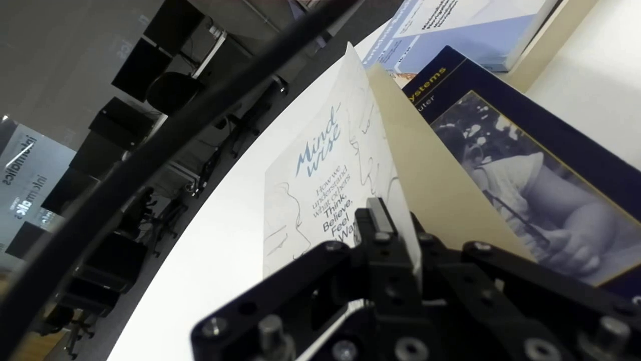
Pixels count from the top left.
Judging from the image, how far is pixel (577, 65) from pixel (177, 246)?
1. 1.219 metres 2. 0.702 metres 3. 0.404 metres
Answer: 2
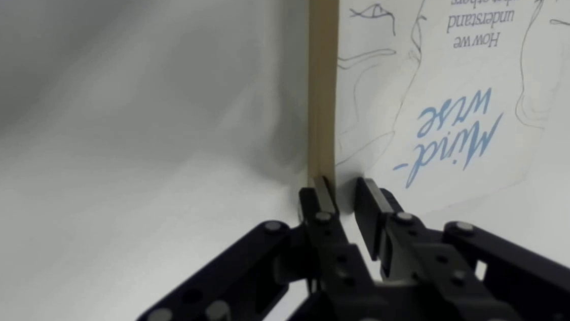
Judging from the image, how far is the white book near (445, 80) from pixel (382, 299)?
1. 0.201 metres 2. 0.073 metres 3. 0.121 metres 4. 0.331 metres
Answer: 3
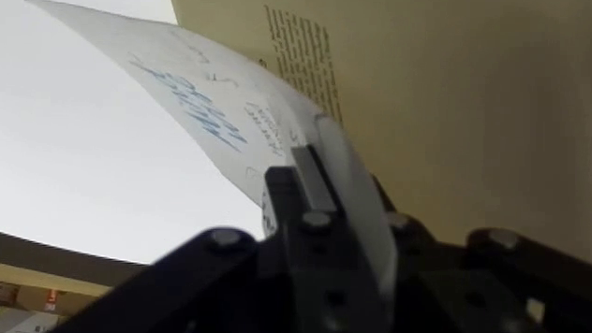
Judging from the image, how far is pixel (4, 33) from pixel (186, 267)?
1. 0.452 metres 2. 0.270 metres
Answer: 1
